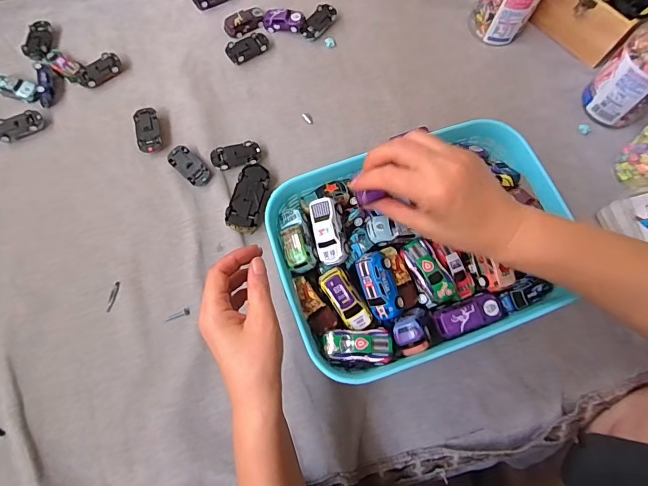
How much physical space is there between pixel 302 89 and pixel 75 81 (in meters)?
0.328

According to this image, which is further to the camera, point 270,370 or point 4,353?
point 4,353

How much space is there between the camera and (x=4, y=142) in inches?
22.17

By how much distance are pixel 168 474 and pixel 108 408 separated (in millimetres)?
102

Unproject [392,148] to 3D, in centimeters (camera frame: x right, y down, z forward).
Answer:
(5.3, -7.3, 31.3)

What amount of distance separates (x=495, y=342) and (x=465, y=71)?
40.1 cm

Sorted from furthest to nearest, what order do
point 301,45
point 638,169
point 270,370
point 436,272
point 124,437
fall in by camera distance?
point 301,45 → point 638,169 → point 124,437 → point 436,272 → point 270,370

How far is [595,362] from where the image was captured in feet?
1.605

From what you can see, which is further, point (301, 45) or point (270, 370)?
point (301, 45)

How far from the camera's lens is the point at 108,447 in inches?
17.79

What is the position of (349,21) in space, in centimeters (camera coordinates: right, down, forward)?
(4.0, -34.6, 63.2)

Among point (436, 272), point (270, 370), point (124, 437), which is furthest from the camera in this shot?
point (124, 437)

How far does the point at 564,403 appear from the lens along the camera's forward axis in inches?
19.14

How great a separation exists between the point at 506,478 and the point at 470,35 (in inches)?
29.42

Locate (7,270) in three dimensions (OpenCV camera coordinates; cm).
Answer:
(-39.8, 3.4, 50.9)

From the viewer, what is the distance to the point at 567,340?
49.0 cm

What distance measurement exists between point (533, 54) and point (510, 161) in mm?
315

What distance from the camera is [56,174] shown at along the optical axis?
545mm

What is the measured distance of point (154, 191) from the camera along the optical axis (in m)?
0.538

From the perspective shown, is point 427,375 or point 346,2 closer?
point 427,375

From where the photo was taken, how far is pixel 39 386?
465mm

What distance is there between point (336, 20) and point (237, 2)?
16.1 centimetres

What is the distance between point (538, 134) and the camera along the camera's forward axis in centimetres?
58.4
